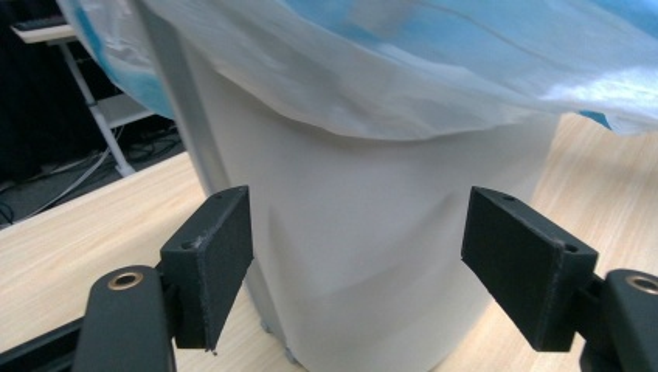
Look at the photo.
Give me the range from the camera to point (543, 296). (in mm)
71 millimetres
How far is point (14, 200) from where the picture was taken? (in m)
1.724 metres
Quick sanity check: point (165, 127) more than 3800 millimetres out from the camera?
nope
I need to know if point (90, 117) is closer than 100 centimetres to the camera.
nope
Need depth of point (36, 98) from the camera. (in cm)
173.9 centimetres
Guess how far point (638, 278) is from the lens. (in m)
0.063 metres
